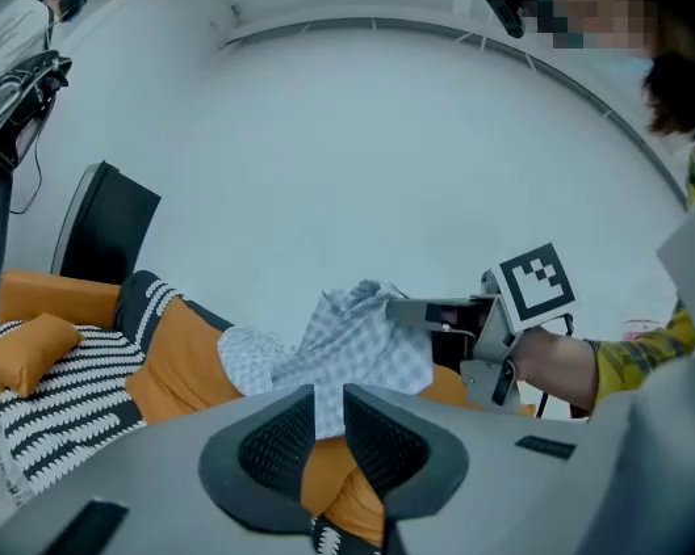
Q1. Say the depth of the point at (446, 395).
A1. 396 mm.

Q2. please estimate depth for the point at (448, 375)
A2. 424 mm.

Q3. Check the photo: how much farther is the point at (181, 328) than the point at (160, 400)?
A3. 123 mm.

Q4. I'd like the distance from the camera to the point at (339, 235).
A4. 621 mm.

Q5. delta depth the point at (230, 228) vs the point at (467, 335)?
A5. 495 mm.

